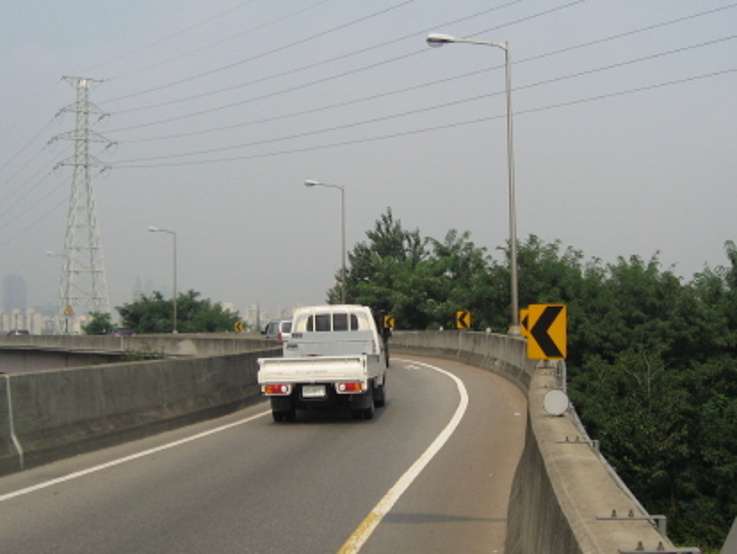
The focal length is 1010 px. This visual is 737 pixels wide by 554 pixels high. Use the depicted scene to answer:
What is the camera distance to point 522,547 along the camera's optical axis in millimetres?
7235

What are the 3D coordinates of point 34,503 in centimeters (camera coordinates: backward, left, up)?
(-1059, 348, -236)

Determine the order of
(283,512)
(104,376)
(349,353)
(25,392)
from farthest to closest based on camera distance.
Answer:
(349,353), (104,376), (25,392), (283,512)

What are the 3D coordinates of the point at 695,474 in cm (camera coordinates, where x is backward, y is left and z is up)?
(-4881, -1586, -960)

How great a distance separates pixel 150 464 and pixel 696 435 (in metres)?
39.9

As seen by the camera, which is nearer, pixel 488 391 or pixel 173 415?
pixel 173 415

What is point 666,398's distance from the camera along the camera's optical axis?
4855 cm

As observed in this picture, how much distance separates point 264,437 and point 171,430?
2006 millimetres

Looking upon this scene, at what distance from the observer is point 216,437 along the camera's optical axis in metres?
17.1

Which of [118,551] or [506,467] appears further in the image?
[506,467]

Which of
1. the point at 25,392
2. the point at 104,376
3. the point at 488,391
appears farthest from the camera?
the point at 488,391

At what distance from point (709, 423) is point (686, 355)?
7398 millimetres

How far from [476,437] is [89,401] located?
6.28 meters

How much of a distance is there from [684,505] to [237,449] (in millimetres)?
36661

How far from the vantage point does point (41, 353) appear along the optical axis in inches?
2447

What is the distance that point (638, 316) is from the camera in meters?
57.0

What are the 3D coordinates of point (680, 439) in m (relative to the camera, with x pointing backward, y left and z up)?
(-48.42, -15.04, -7.80)

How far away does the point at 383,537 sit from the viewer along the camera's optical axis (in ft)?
30.2

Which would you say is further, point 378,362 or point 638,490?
point 638,490

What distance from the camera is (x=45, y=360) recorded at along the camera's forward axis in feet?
205

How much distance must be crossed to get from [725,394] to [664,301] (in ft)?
23.4

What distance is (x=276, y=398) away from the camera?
1926 centimetres

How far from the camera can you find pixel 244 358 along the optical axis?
23702 mm
